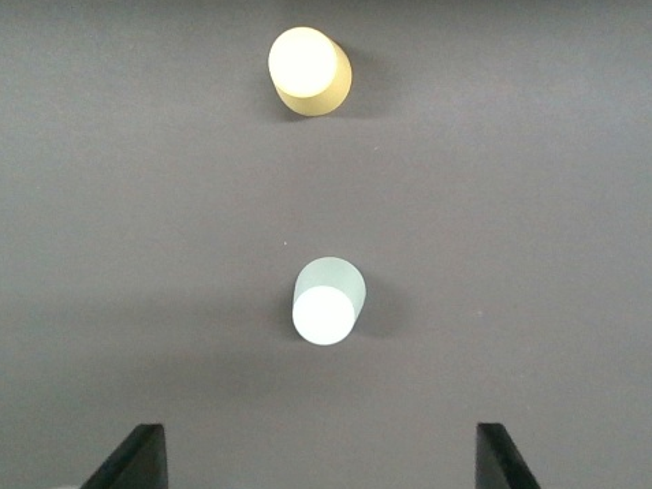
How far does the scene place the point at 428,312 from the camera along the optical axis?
560 millimetres

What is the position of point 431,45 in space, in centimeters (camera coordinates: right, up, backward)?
(10.3, 19.3, -51.3)

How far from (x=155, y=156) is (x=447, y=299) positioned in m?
0.340

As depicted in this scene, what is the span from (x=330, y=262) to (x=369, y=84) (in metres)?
0.183

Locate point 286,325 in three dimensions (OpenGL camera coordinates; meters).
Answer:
(-0.043, -0.088, -0.576)

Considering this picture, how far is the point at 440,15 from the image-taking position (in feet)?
1.666

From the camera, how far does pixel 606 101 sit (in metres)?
0.508

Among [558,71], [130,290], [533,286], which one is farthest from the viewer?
[130,290]

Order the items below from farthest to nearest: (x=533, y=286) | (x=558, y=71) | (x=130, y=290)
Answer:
(x=130, y=290) > (x=533, y=286) > (x=558, y=71)

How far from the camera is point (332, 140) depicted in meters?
0.537

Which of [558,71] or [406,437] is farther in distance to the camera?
[406,437]

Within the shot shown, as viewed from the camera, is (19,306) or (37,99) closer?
(37,99)

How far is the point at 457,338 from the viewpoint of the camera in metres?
0.562

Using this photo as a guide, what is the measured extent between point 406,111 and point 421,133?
26mm

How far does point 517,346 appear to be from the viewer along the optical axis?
55.8 cm

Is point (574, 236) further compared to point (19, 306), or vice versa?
point (19, 306)

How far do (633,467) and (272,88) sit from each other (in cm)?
57.2

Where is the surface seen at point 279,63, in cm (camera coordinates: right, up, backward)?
(-3.8, 15.0, -44.2)

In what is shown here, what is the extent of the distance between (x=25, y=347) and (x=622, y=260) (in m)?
0.660

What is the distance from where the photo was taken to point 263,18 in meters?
0.522

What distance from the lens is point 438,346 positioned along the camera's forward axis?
1.856 ft

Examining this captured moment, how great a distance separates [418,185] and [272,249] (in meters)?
0.166

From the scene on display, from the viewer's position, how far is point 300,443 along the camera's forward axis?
23.60 inches
